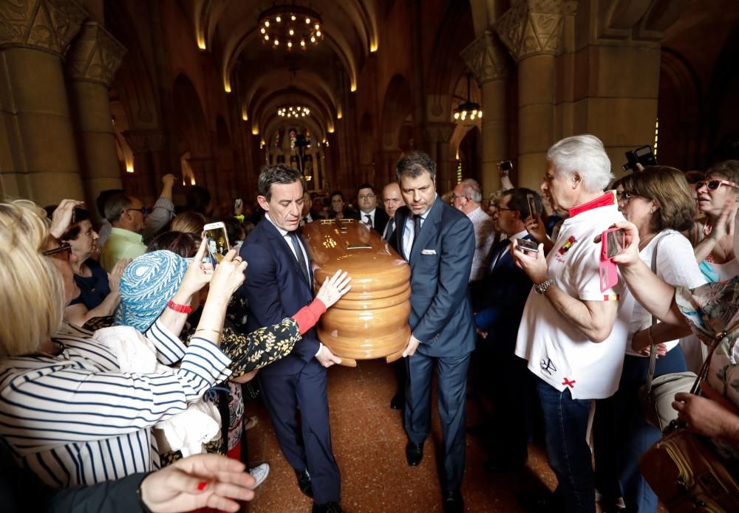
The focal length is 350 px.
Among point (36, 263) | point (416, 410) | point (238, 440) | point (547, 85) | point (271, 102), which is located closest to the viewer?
point (36, 263)

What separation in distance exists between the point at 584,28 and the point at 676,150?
9.88 m

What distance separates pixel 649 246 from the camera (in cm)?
180

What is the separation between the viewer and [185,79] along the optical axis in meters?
10.6

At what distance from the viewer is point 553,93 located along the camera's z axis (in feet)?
15.3

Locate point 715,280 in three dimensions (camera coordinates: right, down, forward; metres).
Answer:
(2.12, 0.14, 2.15)

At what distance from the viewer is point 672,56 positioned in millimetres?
10000

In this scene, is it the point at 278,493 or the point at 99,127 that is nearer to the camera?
the point at 278,493

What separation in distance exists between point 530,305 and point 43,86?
16.4ft

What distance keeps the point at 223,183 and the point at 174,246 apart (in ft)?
52.9

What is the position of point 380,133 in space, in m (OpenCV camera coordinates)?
(0.46, -4.88, 13.96)

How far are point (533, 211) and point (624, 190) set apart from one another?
1.59 ft

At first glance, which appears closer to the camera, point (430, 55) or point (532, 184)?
point (532, 184)

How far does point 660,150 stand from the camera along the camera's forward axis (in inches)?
462

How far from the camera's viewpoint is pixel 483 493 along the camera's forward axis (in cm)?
221

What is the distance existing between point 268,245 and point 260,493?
5.56ft

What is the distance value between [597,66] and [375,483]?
5.09 meters

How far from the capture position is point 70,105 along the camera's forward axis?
4535 mm

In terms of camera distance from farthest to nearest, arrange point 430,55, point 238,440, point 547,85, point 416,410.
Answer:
point 430,55 → point 547,85 → point 416,410 → point 238,440

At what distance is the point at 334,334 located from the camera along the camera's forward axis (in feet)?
5.68

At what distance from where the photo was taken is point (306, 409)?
6.58ft

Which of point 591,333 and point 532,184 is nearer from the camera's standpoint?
point 591,333

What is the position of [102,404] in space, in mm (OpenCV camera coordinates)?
(-683, 378, 896)
